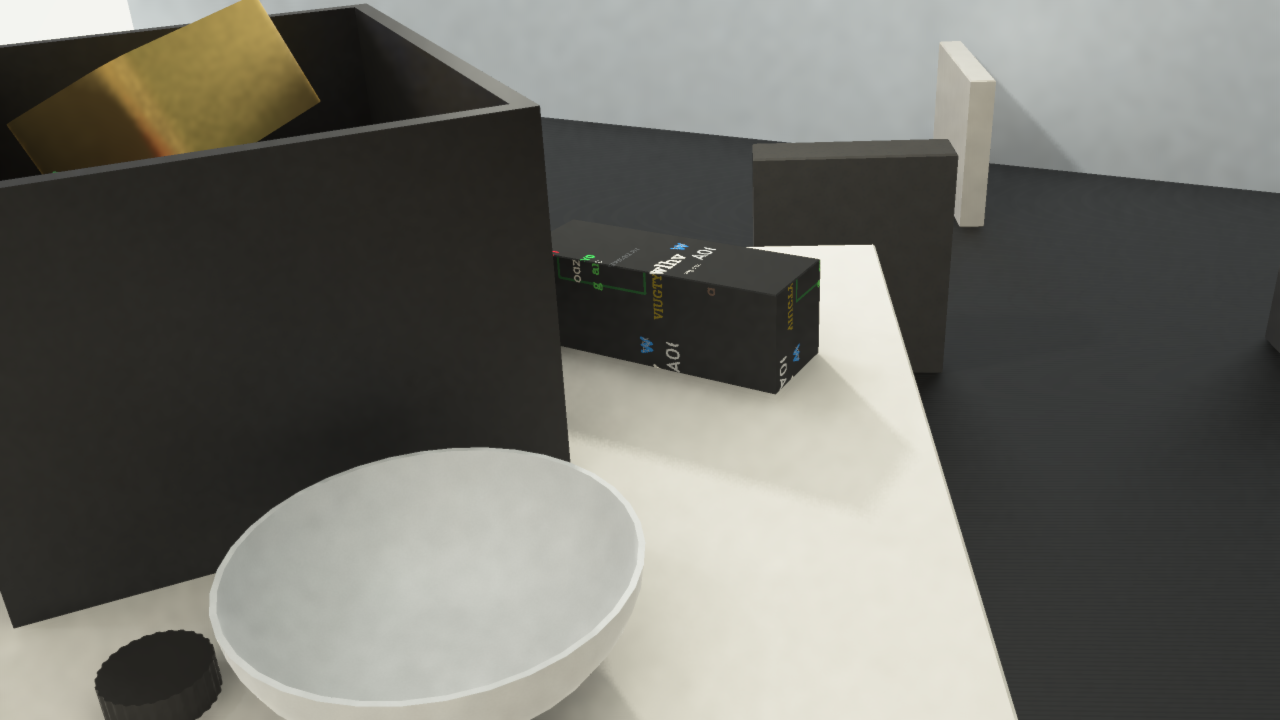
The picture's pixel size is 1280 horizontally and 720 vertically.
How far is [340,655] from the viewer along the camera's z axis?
1.784ft

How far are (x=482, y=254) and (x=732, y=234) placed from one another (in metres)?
2.822

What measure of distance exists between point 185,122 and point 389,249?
22.0 cm

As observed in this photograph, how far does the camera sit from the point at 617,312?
810 millimetres

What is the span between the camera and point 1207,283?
291.4 centimetres

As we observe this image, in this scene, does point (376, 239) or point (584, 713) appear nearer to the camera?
point (584, 713)

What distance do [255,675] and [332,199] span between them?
23.1 cm

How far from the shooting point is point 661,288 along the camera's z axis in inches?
30.76

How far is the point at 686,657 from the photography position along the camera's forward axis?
540 mm

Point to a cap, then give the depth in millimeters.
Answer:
(160, 678), 518 millimeters

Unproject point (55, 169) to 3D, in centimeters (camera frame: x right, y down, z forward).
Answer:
(-37.2, -12.1, 74.2)

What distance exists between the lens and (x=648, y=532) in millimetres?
633

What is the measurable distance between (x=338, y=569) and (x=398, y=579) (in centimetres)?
3.0

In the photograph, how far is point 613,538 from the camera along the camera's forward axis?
557 mm

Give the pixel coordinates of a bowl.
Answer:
(431, 588)

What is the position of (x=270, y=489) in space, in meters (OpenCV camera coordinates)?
(-0.194, 0.068, 0.612)

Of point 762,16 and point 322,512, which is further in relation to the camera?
point 762,16

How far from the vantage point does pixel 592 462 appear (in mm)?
702

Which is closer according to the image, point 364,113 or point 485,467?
point 485,467
